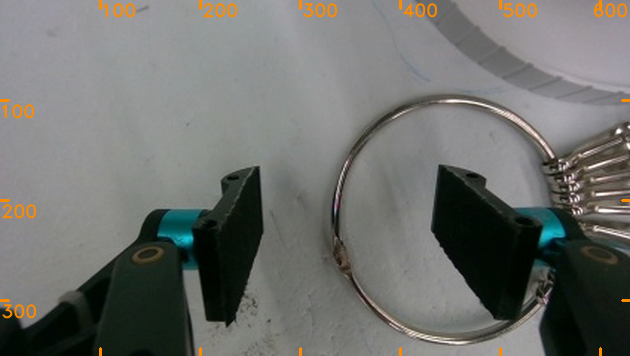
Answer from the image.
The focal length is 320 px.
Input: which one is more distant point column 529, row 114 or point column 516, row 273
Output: point column 529, row 114
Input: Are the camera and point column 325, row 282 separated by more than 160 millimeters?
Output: no
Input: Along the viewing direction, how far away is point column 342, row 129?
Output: 116 millimeters
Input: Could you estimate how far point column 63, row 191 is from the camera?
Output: 116 millimeters
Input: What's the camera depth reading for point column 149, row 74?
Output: 114 millimeters
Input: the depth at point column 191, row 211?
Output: 72 millimeters
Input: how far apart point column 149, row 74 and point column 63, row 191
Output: 53 millimeters
